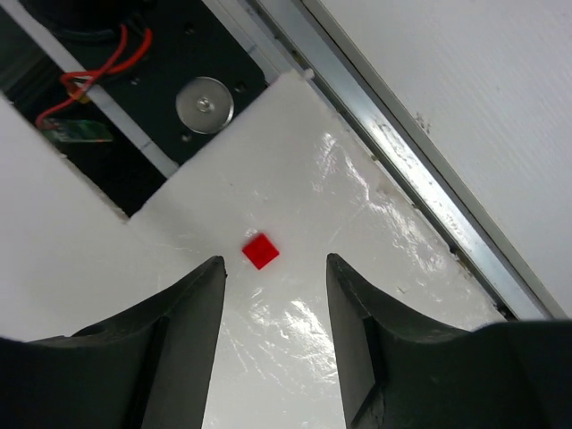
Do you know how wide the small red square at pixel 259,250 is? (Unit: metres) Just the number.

0.016

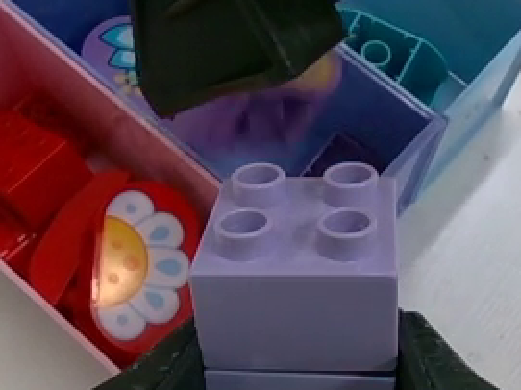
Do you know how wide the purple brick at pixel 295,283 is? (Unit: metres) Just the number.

0.031

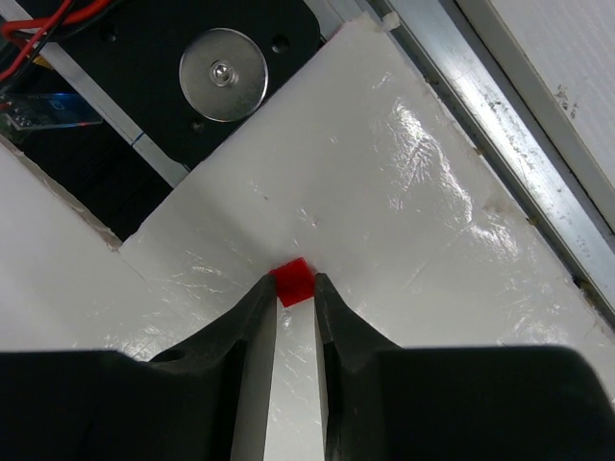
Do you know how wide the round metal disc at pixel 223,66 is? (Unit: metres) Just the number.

0.030

